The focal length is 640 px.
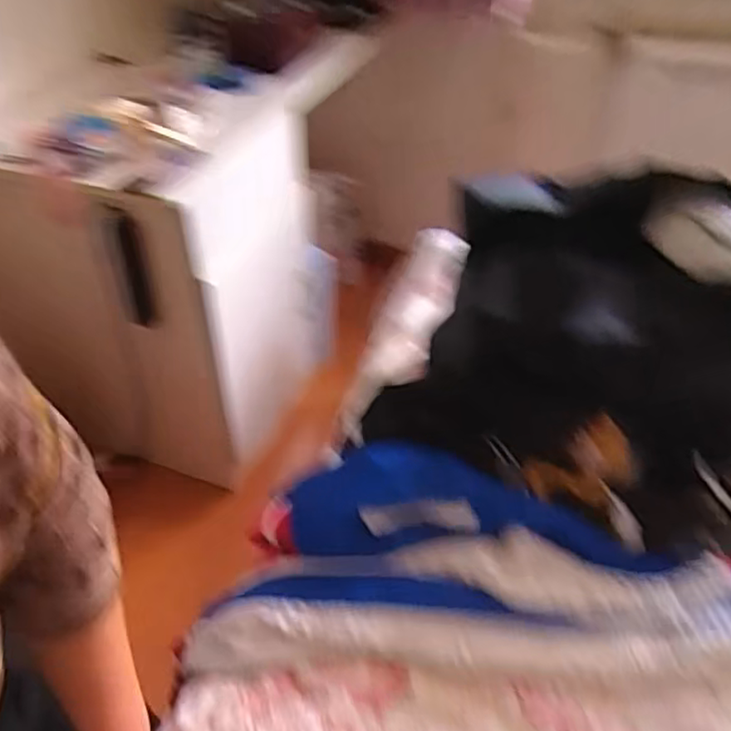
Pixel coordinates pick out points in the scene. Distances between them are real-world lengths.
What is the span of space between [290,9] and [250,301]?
68.8 cm

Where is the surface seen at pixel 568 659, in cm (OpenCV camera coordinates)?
(23.2, 33.8, 74.0)

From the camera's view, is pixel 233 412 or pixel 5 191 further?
pixel 233 412

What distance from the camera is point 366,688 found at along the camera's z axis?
28.37 inches

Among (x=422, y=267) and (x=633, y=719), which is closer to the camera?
(x=633, y=719)

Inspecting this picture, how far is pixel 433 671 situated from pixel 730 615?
0.361 meters

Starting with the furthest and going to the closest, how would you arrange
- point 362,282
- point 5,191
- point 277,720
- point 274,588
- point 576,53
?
point 362,282
point 576,53
point 5,191
point 274,588
point 277,720

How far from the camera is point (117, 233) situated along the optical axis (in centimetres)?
107.2

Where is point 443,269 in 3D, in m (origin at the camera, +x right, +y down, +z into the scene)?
(0.156, -0.192, 1.337)

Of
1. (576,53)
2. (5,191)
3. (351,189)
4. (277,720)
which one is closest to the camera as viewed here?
(277,720)

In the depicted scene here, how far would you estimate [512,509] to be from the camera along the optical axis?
801mm

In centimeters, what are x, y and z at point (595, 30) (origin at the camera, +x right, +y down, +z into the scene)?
(50.1, -73.5, 151.2)

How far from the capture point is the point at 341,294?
7.328 feet

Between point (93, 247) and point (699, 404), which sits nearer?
point (699, 404)

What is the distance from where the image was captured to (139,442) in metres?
1.465

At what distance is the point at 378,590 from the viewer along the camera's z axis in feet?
2.518

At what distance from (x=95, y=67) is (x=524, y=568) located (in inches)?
52.71

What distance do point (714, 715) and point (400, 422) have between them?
50.4cm

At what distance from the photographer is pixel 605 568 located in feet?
2.603

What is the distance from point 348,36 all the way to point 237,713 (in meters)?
1.433

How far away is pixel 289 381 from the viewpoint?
150.6 centimetres

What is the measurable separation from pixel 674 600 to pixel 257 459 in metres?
0.954

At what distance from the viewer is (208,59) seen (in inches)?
54.11
